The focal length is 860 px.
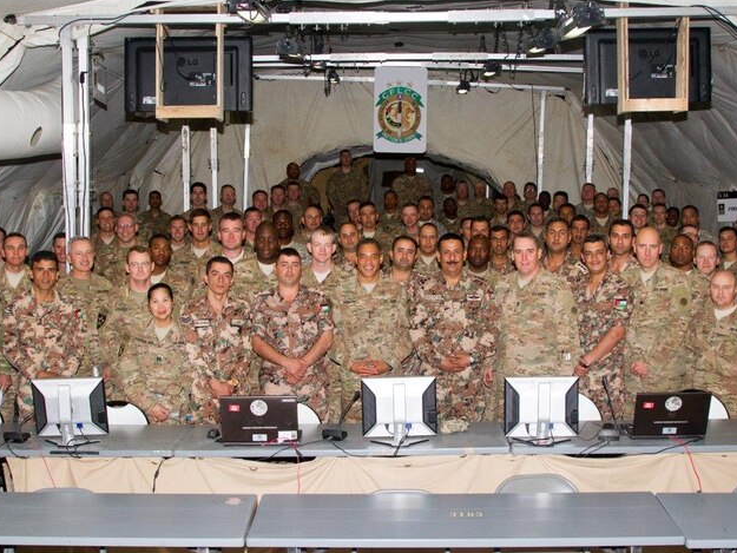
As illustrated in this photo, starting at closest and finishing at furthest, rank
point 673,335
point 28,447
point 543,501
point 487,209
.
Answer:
point 543,501 → point 28,447 → point 673,335 → point 487,209

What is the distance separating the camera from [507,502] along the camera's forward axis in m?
3.80

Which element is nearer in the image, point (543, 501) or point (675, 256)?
point (543, 501)

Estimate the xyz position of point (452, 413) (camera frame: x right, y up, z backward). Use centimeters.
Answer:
(56, -91, -571)

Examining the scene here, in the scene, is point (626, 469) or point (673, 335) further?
point (673, 335)

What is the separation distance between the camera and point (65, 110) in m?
6.42

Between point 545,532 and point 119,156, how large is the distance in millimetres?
8308

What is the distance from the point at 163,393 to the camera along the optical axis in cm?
520

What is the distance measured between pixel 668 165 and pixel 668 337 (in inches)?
232

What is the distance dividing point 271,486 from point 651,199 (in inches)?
303

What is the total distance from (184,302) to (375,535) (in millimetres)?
3080

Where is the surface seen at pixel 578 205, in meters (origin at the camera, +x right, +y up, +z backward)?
(2.61, 0.88, -10.70)

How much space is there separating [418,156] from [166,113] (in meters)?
7.26

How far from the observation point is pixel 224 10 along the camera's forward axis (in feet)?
20.7

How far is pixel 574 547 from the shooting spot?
3668 millimetres

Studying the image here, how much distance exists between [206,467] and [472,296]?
206 centimetres

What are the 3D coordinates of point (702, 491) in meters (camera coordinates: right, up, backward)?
(1.74, -1.12, -4.46)

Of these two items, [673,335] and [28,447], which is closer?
[28,447]

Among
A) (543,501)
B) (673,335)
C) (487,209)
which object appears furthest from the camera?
(487,209)

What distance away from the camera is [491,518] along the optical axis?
11.9 ft

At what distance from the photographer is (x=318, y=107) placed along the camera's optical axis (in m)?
11.8

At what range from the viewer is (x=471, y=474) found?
4442mm

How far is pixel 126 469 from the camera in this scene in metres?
4.44
